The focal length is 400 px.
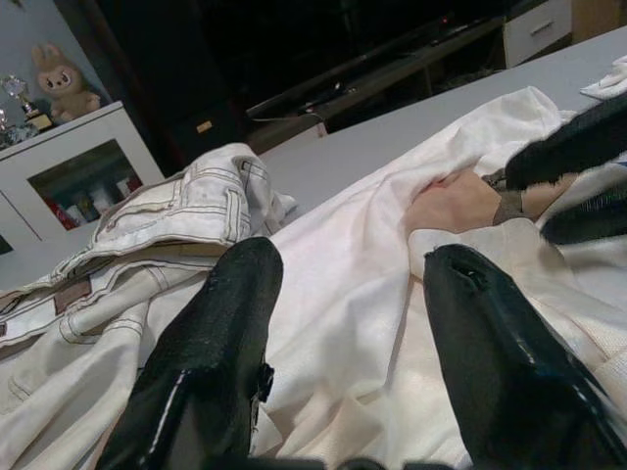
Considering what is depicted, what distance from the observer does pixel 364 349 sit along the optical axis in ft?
0.611

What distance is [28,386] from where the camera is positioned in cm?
30.3

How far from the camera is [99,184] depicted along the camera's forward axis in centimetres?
120.3

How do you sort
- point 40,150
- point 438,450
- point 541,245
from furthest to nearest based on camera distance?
point 40,150, point 541,245, point 438,450

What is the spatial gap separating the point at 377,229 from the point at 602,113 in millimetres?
136

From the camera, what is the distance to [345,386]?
0.179 m

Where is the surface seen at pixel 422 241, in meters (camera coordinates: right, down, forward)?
(0.062, 0.003, 0.228)

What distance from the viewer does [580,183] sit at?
23.0cm

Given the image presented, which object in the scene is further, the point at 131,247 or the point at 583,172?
the point at 131,247

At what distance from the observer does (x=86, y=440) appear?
0.264m

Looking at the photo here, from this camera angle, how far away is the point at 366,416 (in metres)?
0.173

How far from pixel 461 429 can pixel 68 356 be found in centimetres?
32.8

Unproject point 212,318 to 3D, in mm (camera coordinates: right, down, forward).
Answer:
(-18, 14, 68)

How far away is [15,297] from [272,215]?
261mm

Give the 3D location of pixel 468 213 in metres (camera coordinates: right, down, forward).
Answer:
(0.088, -0.012, 0.225)

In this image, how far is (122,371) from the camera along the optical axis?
0.300 metres

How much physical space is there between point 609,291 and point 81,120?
1.246m

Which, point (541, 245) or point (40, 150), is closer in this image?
point (541, 245)

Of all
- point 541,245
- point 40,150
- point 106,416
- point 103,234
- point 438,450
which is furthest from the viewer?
point 40,150

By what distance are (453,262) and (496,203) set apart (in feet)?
0.501

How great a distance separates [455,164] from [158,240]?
25.0cm

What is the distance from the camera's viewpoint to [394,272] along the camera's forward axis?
0.718 ft

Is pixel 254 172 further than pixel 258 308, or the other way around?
pixel 254 172
